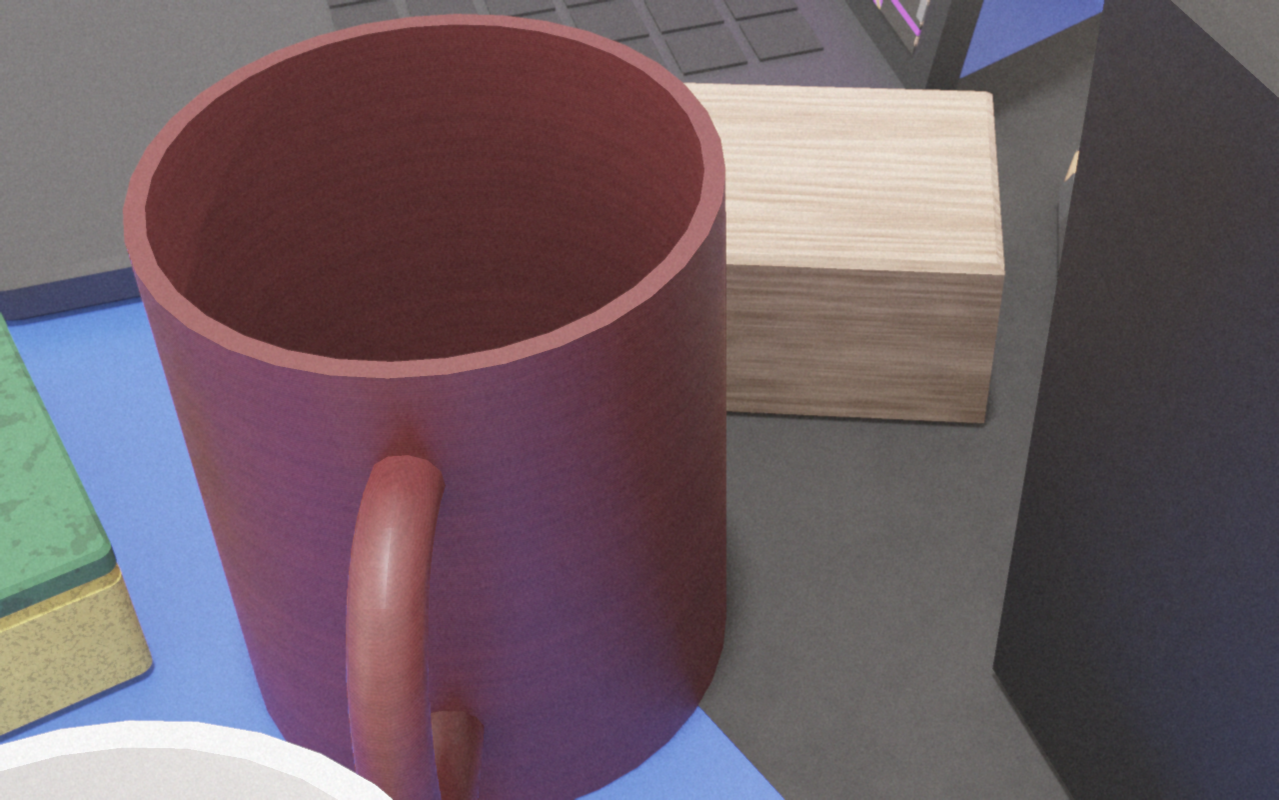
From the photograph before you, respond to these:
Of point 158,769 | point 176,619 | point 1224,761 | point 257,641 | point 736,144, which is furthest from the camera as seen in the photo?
point 736,144

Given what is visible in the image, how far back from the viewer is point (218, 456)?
0.801 ft

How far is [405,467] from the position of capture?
0.736 ft

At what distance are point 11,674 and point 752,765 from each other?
123 millimetres

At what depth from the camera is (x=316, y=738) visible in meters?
0.28

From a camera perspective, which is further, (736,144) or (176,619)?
(736,144)

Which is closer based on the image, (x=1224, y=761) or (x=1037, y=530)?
(x=1224, y=761)

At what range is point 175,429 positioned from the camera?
35.3 centimetres

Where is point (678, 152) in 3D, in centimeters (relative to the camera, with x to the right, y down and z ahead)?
(0.6, -3.7, 26.5)

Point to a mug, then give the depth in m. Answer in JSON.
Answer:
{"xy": [511, 448], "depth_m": 0.229}

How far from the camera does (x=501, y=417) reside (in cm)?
22.5

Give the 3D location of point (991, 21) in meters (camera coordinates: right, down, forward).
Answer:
(0.090, -0.097, 0.452)

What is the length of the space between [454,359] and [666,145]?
2.57 inches

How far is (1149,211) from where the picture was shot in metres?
0.21

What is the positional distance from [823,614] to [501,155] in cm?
9.8

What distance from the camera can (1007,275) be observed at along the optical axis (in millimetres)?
378

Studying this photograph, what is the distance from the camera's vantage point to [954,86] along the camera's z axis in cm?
40.2

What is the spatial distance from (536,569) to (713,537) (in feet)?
0.14
